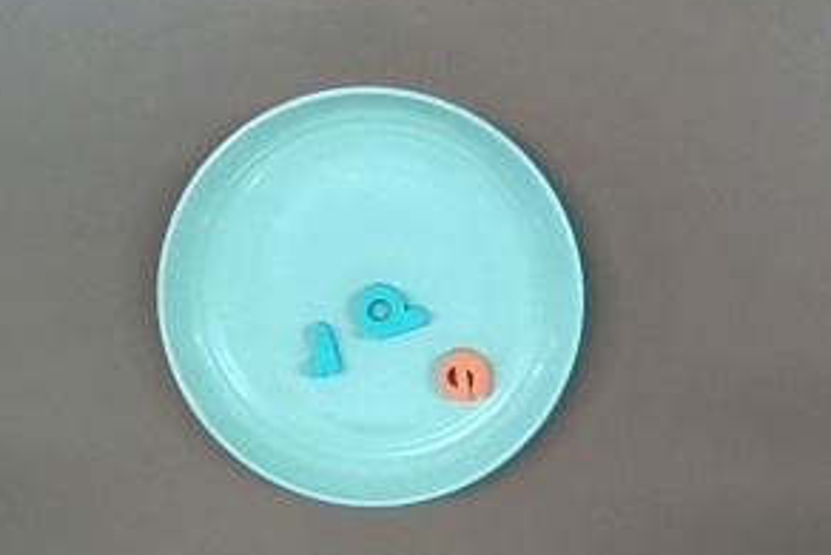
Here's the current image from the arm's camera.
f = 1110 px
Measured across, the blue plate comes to 19.7cm.
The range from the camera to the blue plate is 52.3cm.
